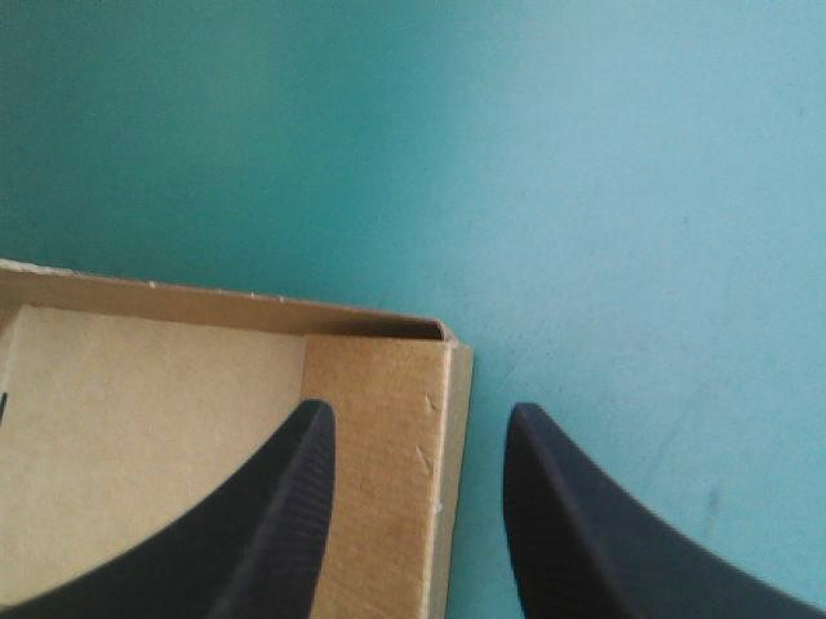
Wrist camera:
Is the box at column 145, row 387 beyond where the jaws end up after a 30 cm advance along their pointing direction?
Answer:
No.
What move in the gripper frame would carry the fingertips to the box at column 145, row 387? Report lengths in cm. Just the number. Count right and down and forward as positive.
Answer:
[-16, 12, 22]
